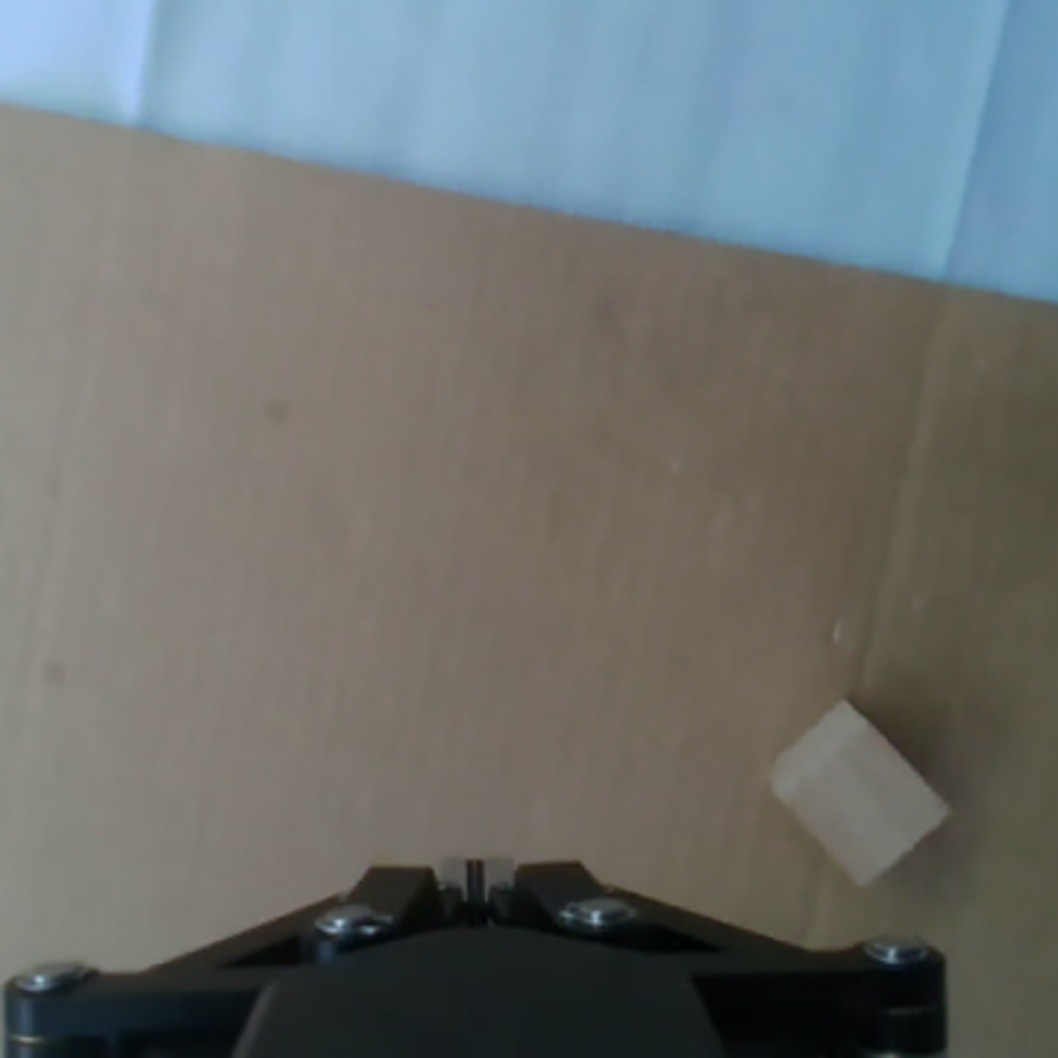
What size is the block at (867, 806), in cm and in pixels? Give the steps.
Actual size ≈ 3.7 cm
Edge pixels: (803, 735), (907, 850)
Size in pixels = sqrt((907 - 803)^2 + (850 - 735)^2) = 155 px
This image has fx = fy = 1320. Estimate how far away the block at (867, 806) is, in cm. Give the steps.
Distance = focal length * actual size / size in pixels = 1320 * 3.7 / 155 = 31.5 cm
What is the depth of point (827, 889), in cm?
35.6
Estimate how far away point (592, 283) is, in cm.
34.7
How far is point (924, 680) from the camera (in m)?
0.350
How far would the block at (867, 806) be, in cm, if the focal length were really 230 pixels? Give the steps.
Distance = focal length * actual size / size in pixels = 230 * 3.7 / 155 = 5.5 cm
